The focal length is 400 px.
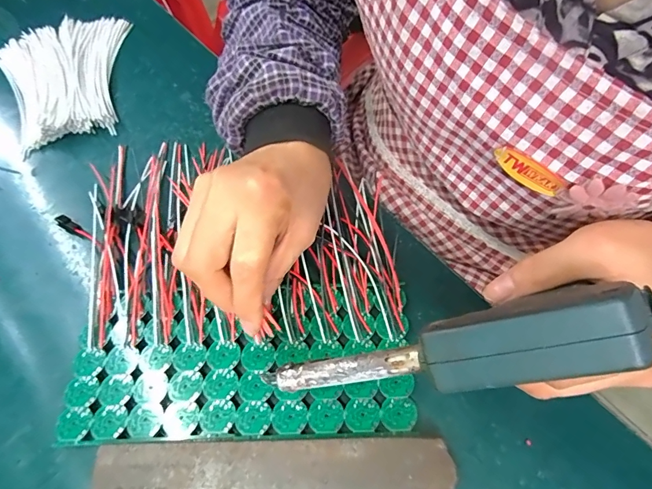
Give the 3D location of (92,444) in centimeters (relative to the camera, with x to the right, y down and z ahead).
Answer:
(-13.9, 11.9, 25.0)

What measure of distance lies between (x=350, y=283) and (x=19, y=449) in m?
0.227

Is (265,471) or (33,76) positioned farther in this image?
(33,76)

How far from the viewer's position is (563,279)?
0.197m

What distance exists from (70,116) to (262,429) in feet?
1.024

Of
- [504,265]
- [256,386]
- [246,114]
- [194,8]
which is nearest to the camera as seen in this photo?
[256,386]

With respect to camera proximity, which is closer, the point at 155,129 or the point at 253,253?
the point at 253,253

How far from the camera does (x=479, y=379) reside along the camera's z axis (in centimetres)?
15.7

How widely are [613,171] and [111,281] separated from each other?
12.40 inches

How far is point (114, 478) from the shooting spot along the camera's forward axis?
0.233 meters

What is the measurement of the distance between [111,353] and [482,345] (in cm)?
23.6

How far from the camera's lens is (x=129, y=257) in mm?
297

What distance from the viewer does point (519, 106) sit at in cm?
20.3

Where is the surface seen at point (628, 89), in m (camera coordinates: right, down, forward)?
(0.134, -0.068, 0.170)

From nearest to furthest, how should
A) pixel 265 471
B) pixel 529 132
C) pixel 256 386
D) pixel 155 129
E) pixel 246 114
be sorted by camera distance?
pixel 529 132 < pixel 265 471 < pixel 256 386 < pixel 246 114 < pixel 155 129

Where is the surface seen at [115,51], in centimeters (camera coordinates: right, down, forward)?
(-21.1, -19.5, 42.0)

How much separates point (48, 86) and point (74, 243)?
163 mm

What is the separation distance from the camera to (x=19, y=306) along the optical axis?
305 millimetres

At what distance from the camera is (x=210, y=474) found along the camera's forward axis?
0.228 meters

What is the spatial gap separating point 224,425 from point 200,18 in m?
1.262

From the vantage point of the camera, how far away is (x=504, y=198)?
0.256 metres

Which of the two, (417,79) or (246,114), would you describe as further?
(246,114)

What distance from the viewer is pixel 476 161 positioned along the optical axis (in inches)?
9.79
